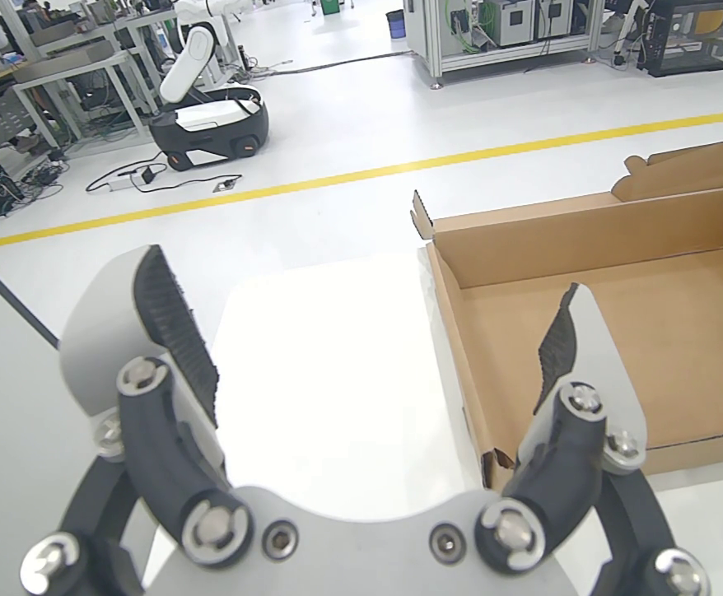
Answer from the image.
how far past pixel (218, 504) is pixel (21, 7), depth-wise
Give it in m.
3.01 m

Work out how far pixel (78, 247) is from the camera's viewpoint. Give it in m.
2.01 m

Kindly provide the distance between pixel (540, 25) and pixel (256, 69). Give it in m.
2.61 m

What depth does the camera see pixel (604, 480) at? Give it in m.
0.08 m

As seen in the photo, which lies farther from the camera: pixel (540, 25) or pixel (347, 209)?
Pixel (540, 25)

How far does the camera sit from pixel (256, 69)? Give it in m.
3.71 m

